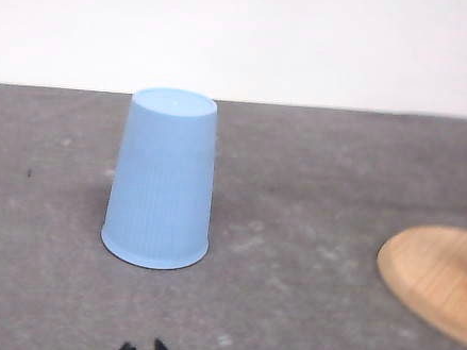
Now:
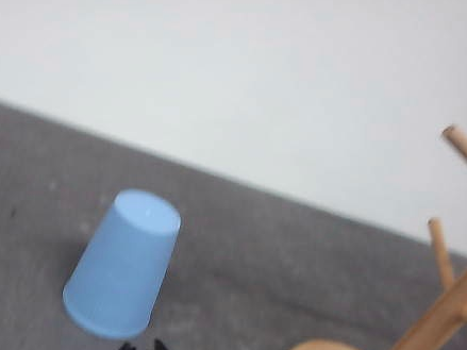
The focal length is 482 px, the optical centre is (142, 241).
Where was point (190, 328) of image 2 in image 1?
[258, 244]
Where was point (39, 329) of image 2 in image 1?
[83, 273]
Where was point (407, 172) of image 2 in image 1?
[456, 46]
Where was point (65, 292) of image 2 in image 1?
[103, 232]
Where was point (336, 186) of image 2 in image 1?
[379, 82]
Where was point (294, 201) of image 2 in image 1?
[335, 111]
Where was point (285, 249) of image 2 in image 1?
[342, 154]
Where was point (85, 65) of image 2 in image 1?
[73, 18]
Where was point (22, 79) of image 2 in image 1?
[12, 52]
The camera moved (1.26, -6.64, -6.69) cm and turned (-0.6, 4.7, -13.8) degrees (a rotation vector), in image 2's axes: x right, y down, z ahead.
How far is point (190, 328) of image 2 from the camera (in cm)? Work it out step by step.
In image 1: (258, 244)
Lens distortion: small
Corrected for the turn = (258, 244) rotated by (0.6, -4.7, 13.8) degrees = (214, 261)
Disparity in y = 261 - 328 = -67 px
Pixels from centre = 261 - 241 = 20 px
Depth = (focal length * move down - pixels from centre * move ahead) / disparity = (482 * (-6.64) - 20 * (-6.69)) / (-67) = (-3200.48 - (-133.8)) / (-67) = -3066.68 / (-67) = 45.8 cm
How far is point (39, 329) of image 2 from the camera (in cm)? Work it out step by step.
In image 1: (83, 273)
Lens distortion: small
Corrected for the turn = (83, 273) rotated by (0.6, -4.7, 13.8) degrees = (37, 248)
Disparity in y = 248 - 329 = -81 px
Pixels from centre = 248 - 241 = 7 px
Depth = (focal length * move down - pixels from centre * move ahead) / disparity = (482 * (-6.64) - 7 * (-6.69)) / (-81) = (-3200.48 - (-46.83)) / (-81) = -3153.65 / (-81) = 38.9 cm
